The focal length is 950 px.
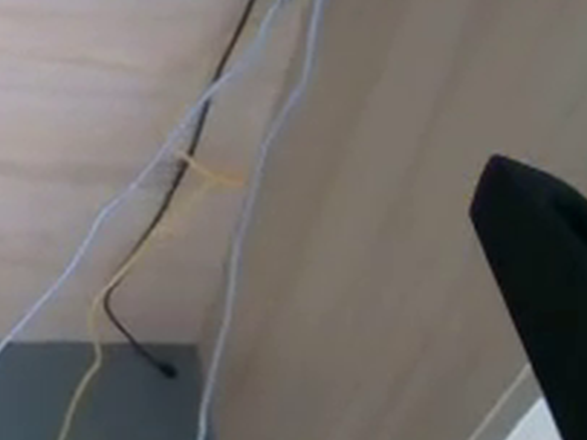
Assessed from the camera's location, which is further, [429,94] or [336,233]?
[336,233]

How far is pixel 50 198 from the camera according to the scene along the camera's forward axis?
1081mm

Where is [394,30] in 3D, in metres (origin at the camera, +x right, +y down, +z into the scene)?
(0.075, -0.147, 0.805)

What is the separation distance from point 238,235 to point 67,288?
8.89 inches

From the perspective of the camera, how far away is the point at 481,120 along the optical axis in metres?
0.684

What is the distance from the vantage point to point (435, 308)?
733 millimetres

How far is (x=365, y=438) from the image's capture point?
82.9 cm

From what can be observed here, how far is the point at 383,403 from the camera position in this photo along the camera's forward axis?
2.633 ft

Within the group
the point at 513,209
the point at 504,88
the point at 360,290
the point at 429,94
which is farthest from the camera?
the point at 360,290

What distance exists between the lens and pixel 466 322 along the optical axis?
2.275 feet

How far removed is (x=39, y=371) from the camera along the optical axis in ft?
3.993

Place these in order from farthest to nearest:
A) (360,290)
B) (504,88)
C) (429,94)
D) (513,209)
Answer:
(360,290), (429,94), (504,88), (513,209)

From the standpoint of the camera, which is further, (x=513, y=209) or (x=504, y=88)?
(x=504, y=88)

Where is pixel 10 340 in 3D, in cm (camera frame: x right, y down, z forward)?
(-36.6, 16.1, 123.2)

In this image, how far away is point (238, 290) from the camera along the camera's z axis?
1.144 m

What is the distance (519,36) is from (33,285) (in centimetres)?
71.8

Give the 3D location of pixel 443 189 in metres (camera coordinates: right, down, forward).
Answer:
(0.100, -0.020, 0.726)

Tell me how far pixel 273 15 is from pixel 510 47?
0.344 metres

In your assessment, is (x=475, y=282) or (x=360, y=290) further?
(x=360, y=290)

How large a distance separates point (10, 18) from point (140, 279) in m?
0.398

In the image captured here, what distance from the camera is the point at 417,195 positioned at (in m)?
0.763

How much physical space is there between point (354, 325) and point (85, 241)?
406mm

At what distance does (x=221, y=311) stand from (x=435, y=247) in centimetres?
51.4
